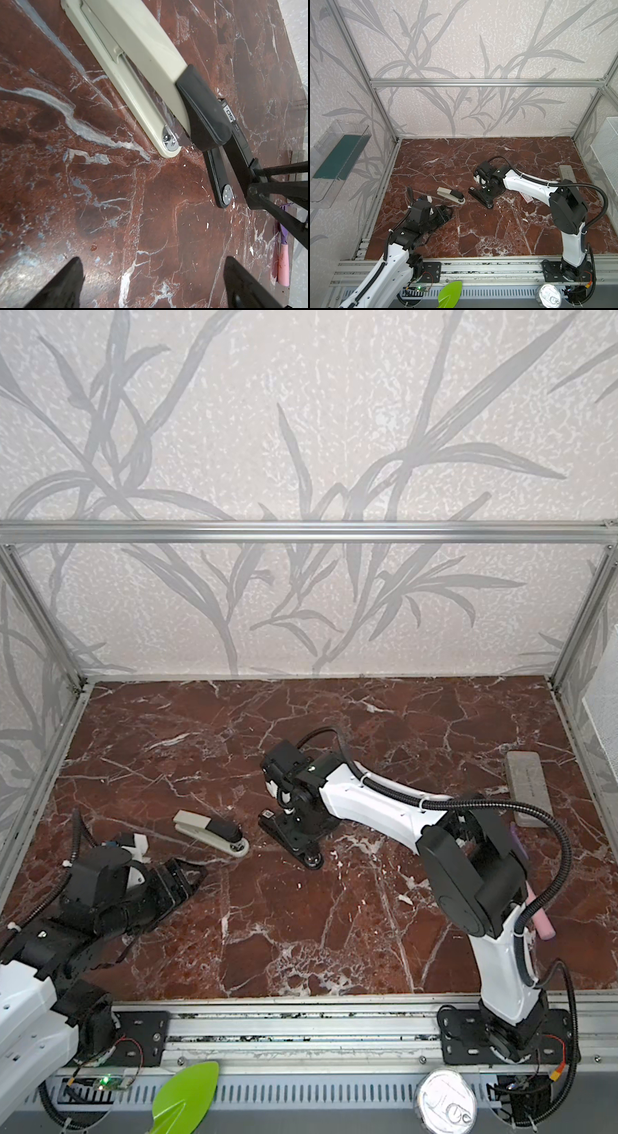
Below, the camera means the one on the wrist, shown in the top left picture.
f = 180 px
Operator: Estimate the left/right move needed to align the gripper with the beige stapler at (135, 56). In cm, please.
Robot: 1.0 cm left
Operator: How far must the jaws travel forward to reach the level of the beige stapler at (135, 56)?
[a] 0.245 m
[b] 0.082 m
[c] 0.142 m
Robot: b
